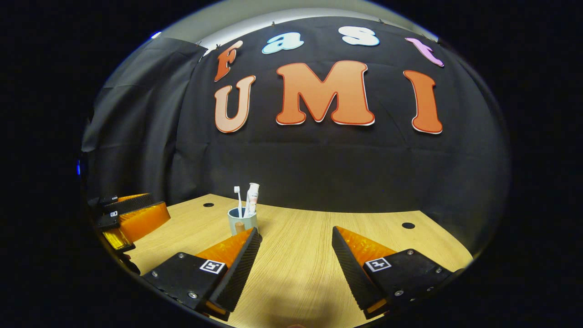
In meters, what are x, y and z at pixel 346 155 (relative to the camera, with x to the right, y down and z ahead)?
(0.182, -0.049, 0.472)

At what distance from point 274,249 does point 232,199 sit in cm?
47.6

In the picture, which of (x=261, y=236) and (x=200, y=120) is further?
(x=200, y=120)

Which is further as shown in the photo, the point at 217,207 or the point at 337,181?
the point at 217,207

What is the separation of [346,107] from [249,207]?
1.561ft

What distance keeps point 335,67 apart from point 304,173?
480 millimetres

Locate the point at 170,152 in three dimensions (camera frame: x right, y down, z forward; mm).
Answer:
(-666, -93, 579)

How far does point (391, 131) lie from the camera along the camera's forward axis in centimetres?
40.9

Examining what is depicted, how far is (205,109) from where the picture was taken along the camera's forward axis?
0.636 m

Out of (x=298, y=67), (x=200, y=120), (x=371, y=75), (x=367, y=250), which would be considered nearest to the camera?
(x=367, y=250)

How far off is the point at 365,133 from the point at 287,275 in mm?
521

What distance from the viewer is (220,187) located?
2.271 feet

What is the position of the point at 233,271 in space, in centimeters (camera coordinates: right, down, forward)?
(-3.9, 7.8, 6.7)

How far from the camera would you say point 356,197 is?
50.4cm

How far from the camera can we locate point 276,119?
20.51 inches

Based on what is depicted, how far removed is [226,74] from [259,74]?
26.1 centimetres

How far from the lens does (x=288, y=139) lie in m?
0.520

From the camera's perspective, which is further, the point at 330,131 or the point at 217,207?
the point at 217,207

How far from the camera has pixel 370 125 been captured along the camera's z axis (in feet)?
1.409

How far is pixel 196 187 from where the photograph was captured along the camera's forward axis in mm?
686

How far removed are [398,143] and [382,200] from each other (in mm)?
251

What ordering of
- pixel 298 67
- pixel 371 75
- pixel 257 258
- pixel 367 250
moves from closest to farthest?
pixel 367 250 < pixel 257 258 < pixel 371 75 < pixel 298 67

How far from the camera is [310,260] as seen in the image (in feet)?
0.987
